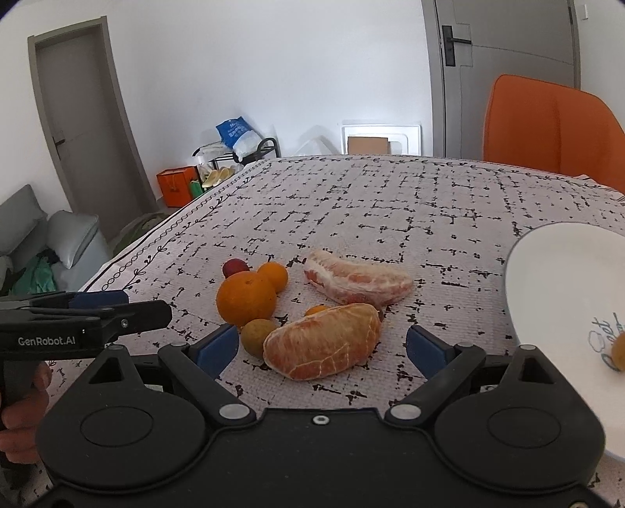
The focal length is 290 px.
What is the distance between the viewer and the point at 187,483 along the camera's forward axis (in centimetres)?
3.4

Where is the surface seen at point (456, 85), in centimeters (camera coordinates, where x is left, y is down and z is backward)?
(-70.2, -89.7, -120.6)

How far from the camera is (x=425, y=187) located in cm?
33.0

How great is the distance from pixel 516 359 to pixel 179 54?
245.0 cm

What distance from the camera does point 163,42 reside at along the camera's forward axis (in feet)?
5.076

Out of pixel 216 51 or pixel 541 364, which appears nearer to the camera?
pixel 541 364

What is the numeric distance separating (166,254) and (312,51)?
161.6 cm

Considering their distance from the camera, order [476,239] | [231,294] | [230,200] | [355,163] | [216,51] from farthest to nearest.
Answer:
[216,51]
[355,163]
[230,200]
[476,239]
[231,294]

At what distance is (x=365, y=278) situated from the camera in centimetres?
19.6

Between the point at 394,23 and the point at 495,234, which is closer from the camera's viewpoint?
the point at 495,234

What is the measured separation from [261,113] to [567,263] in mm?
1933

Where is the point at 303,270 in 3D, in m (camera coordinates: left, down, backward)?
(0.015, 0.011, -0.241)

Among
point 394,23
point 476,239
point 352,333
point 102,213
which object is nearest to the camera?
point 352,333

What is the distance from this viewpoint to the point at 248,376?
16.6 centimetres

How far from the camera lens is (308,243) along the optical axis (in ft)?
0.864

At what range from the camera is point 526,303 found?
146mm

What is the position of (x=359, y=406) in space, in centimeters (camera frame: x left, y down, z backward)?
(-2.1, 8.0, -14.1)

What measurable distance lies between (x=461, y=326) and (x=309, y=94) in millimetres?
1739

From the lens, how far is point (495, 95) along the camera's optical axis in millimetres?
483

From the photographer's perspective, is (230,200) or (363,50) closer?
(230,200)

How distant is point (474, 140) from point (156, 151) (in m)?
2.515

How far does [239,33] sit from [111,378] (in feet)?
6.739

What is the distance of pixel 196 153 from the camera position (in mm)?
1871
